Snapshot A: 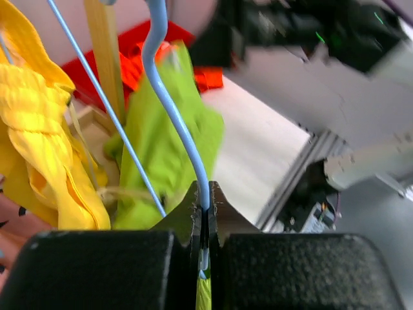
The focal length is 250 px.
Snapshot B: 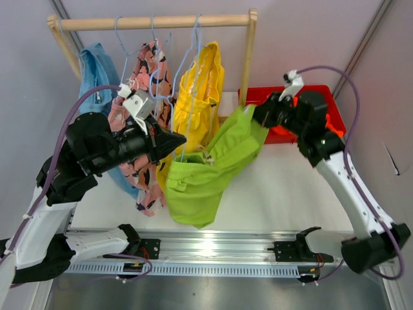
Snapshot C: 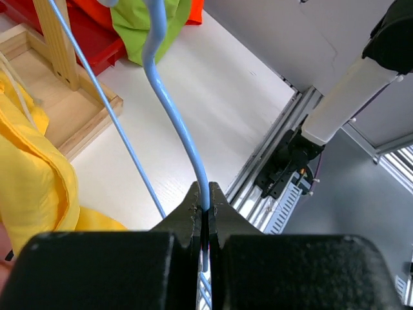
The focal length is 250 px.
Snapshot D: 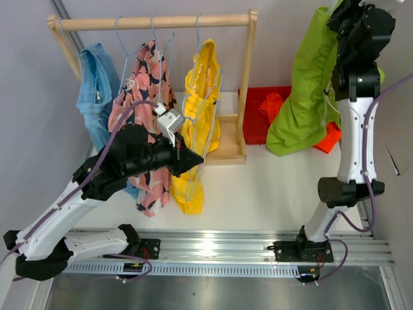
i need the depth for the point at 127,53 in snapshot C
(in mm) 585 mm.
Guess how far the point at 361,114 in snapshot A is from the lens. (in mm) 765 mm.
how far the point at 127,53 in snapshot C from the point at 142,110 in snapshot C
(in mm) 152 mm.
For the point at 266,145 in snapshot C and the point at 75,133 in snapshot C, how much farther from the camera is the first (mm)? 196 mm.
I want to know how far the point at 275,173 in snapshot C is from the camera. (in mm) 603 mm.
